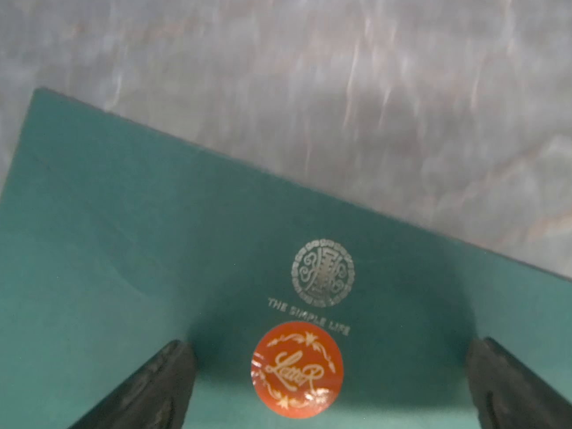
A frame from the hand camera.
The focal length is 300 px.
Looking at this photo's reflection in a mirror, which side of the picture is the dark green envelope on, right or left?
Right
Which side, left or right, should the arm veer to deliberately nudge the dark green envelope?
Left
